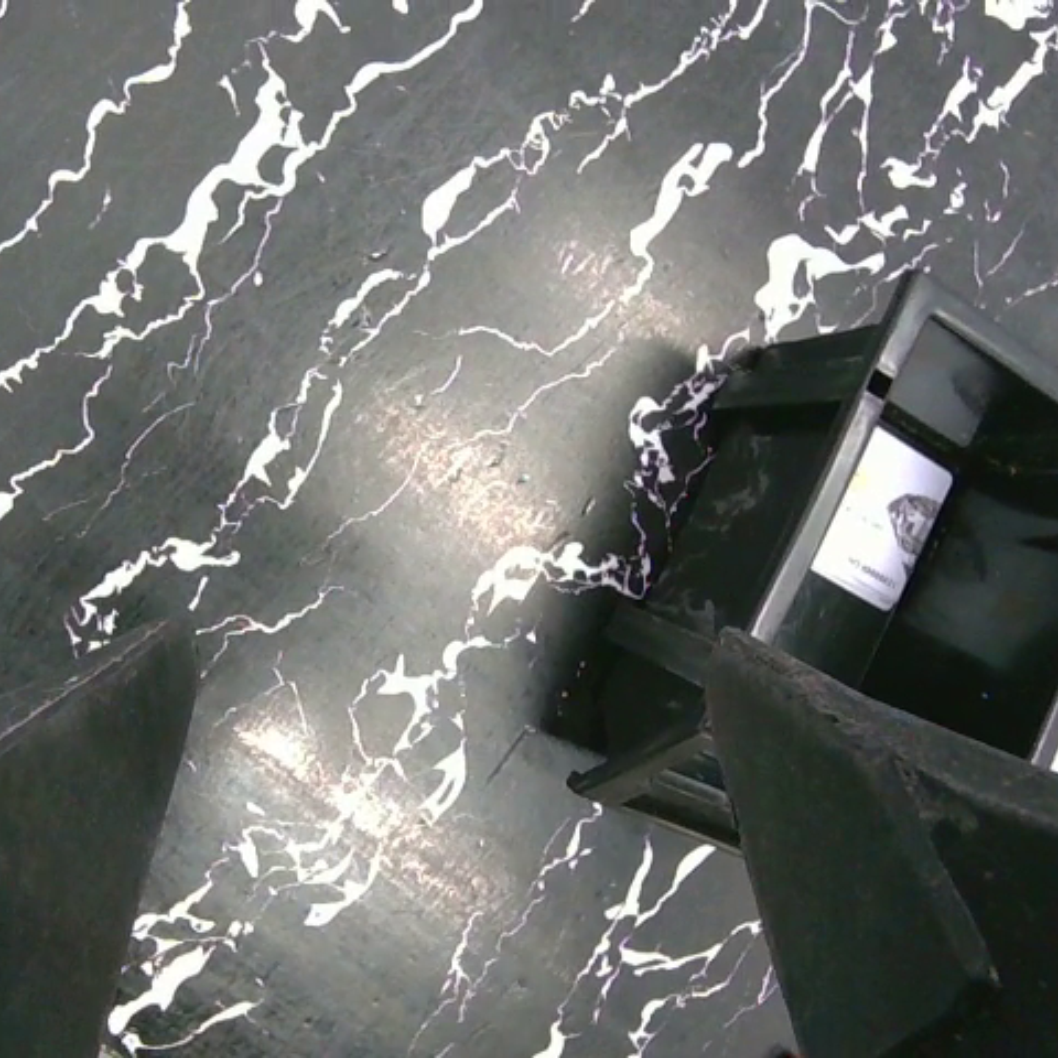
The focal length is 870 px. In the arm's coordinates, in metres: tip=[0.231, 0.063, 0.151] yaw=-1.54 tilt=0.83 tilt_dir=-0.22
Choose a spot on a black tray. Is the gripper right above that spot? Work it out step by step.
Black tray: at (805, 441)
Where the gripper would land: (343, 561)
Offset right in the picture ≈ 0.130 m
Offset up in the picture ≈ 0.039 m
Picture right, in the arm's axes = (cos(yaw), sin(yaw)) = (cos(-1.54), sin(-1.54)) = (0.031, -1.000)
Picture up, in the arm's axes = (-sin(yaw), cos(yaw)) = (1.000, 0.031)
Move = offset right × picture right + offset up × picture up = 0.130 × (0.031, -1.000) + 0.039 × (1.000, 0.031) = (0.043, -0.129) m
Target = tip + move = (0.231, 0.063) + (0.043, -0.129) = (0.274, -0.066) m
Distance to move = √(0.043² + (-0.129)²) = 0.136 m
Lined up (within 0.02 m)? 0.136 ≥ 0.02, so no
